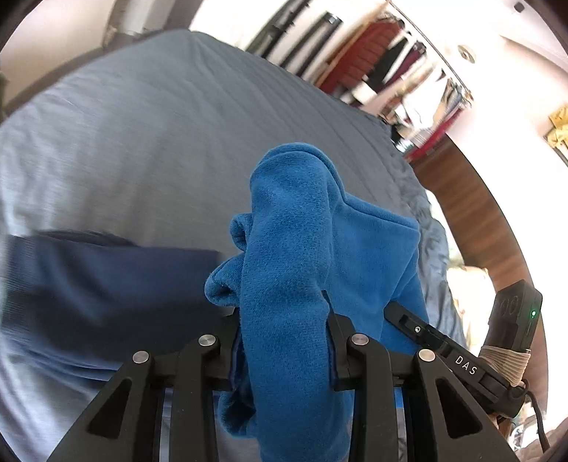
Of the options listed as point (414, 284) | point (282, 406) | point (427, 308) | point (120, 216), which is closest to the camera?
point (282, 406)

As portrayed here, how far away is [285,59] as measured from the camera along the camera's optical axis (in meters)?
1.28

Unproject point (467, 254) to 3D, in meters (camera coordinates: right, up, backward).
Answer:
(1.072, -0.122, -1.006)

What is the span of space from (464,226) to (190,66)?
5.259 ft

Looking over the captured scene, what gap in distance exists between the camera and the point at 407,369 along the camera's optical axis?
6.1cm

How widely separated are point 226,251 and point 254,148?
0.29 metres

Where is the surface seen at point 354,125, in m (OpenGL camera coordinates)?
(0.377, 0.572, -1.099)

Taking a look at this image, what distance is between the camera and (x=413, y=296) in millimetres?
200

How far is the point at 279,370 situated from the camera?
2.83 inches

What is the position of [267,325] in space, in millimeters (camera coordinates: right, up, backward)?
(-6, -34, -78)

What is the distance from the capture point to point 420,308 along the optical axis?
7.92 inches

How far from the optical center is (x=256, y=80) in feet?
2.57

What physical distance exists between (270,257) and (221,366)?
0.04m

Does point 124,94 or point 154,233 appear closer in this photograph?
point 154,233

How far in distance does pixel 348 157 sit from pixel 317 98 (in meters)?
0.46

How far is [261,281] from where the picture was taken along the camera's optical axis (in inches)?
3.28

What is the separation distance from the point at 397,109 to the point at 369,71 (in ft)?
1.02

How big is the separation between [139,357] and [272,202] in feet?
0.27

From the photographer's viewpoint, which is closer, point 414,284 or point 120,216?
point 414,284

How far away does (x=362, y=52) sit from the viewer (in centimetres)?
98.0

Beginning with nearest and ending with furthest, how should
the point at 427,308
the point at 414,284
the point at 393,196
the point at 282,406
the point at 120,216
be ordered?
the point at 282,406, the point at 414,284, the point at 120,216, the point at 427,308, the point at 393,196

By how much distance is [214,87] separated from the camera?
59.6 centimetres

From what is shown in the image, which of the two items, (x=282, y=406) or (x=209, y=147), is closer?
(x=282, y=406)
